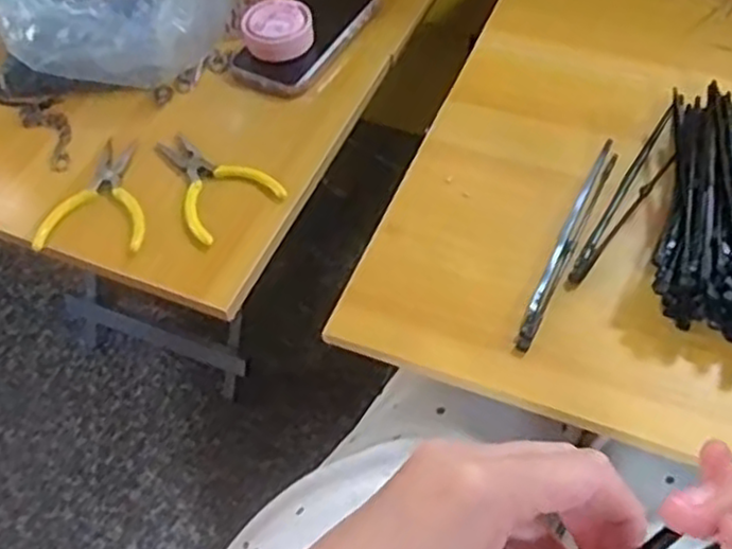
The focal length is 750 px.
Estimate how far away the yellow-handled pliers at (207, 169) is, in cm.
59.4
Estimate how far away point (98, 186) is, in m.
0.582
